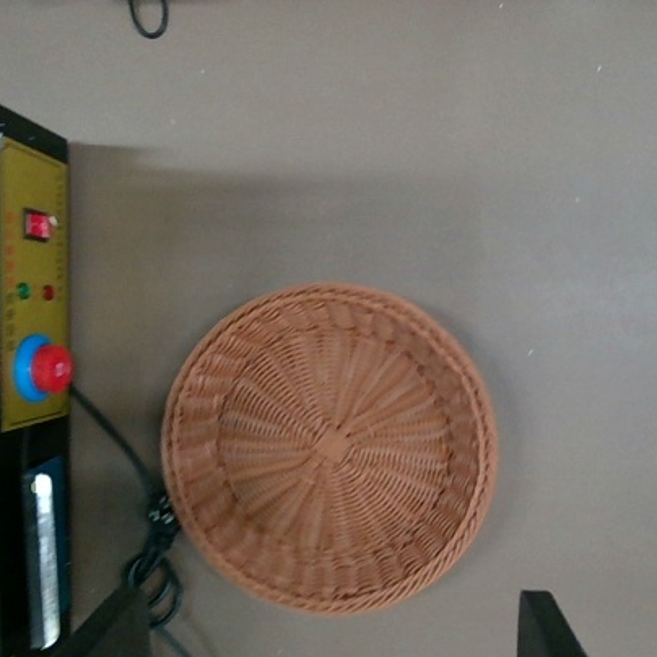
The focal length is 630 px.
What's the range from the camera to the basket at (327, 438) (meters)? ~0.587 m
how much left or right till im lined up with the basket
Answer in meters. 0.039 m left
